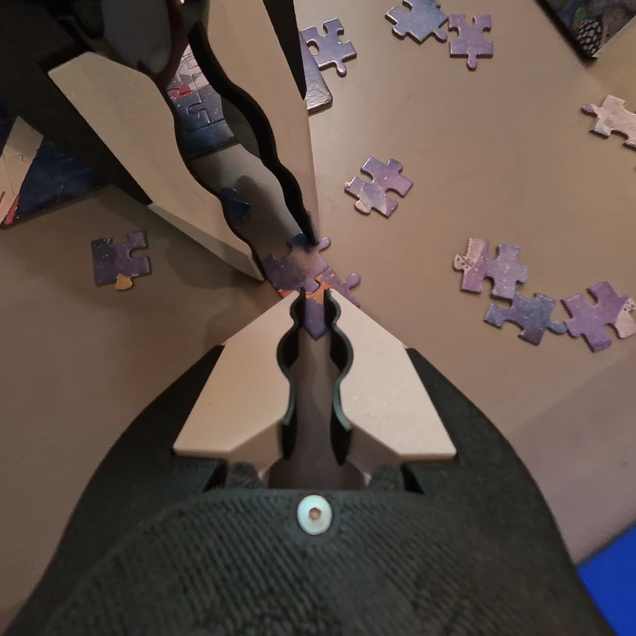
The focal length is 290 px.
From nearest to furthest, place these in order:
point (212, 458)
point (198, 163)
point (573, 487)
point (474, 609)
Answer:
point (474, 609)
point (212, 458)
point (573, 487)
point (198, 163)

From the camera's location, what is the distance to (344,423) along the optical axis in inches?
2.80

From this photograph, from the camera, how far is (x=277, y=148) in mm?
119

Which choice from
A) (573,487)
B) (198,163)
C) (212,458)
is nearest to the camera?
(212,458)

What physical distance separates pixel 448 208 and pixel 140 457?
0.181 metres

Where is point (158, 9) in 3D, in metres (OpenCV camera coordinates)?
(-0.056, -0.109, 0.100)

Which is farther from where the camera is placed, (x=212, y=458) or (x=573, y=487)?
(x=573, y=487)

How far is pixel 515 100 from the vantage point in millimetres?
177

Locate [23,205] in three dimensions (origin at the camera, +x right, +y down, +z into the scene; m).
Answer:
(-0.175, -0.067, 0.169)

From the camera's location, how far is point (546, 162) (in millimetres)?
170

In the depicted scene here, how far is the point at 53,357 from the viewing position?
15.5 cm

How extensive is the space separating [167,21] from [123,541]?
15.9 cm

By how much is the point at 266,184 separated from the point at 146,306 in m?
0.099

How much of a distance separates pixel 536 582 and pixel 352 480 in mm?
110

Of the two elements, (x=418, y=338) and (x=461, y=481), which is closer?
(x=461, y=481)

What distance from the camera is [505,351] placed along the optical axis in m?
0.153

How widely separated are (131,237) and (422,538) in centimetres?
19.1

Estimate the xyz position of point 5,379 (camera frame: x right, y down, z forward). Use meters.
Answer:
(-0.168, 0.033, 0.153)

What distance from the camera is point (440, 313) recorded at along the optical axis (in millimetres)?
157

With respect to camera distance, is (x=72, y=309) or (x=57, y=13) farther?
(x=72, y=309)

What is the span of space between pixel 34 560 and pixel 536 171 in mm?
338

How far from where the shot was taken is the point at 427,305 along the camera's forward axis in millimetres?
158

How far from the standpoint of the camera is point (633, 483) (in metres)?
0.141
